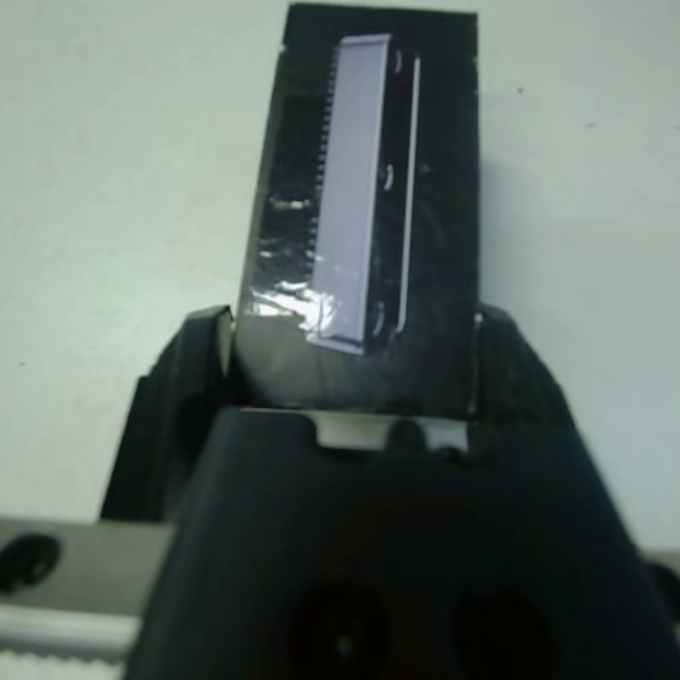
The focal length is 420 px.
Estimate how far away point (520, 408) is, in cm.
7.6
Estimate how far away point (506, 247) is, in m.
0.16
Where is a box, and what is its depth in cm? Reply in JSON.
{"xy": [361, 289], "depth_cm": 9.9}
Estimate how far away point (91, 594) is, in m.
0.05
